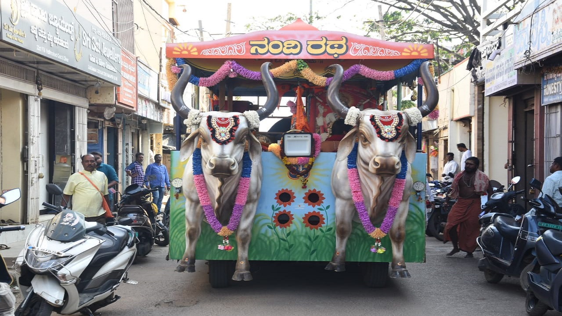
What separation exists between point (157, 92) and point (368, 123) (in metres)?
15.0

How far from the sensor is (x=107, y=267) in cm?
512

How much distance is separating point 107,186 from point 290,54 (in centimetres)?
309

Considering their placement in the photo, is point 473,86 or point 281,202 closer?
point 281,202

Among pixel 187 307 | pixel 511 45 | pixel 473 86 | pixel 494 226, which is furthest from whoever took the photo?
pixel 473 86

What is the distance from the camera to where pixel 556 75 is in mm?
10508

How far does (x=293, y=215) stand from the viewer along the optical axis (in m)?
6.19

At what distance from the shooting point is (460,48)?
2162cm

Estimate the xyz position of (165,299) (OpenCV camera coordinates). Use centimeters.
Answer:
(-121, 149, 620)

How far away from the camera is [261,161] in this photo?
6246mm

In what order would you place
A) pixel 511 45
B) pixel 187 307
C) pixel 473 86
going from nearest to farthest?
pixel 187 307 → pixel 511 45 → pixel 473 86

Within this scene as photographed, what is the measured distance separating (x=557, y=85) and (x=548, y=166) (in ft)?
5.06

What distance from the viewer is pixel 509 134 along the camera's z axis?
1378 centimetres

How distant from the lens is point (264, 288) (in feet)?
21.8

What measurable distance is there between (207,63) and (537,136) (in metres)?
7.67

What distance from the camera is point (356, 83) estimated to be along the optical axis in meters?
7.94

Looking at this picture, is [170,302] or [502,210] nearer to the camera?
[170,302]

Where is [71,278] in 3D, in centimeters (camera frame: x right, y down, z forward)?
(-165, 94, 464)

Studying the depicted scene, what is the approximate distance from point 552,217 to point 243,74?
3.52m

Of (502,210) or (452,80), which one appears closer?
(502,210)

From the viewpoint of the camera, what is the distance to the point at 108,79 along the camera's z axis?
1269 centimetres

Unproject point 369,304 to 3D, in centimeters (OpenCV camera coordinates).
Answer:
(88, 147, 591)

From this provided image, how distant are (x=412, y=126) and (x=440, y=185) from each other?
554cm
